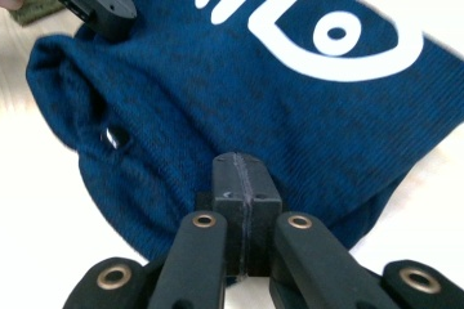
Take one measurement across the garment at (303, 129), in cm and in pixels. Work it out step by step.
True span ~ 20.9 cm
Edges: (53, 129), (451, 129)
Span in the image = 451 - 53 = 398 px
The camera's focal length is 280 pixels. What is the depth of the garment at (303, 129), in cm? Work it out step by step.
Distance from the camera = focal length * true span / span in the image = 280 * 20.9 / 398 = 14.7 cm
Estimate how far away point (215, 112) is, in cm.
15.3
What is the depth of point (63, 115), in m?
0.173
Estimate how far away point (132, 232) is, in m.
0.121
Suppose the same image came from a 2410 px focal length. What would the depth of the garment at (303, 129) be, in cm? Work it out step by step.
Distance from the camera = focal length * true span / span in the image = 2410 * 20.9 / 398 = 126.6 cm
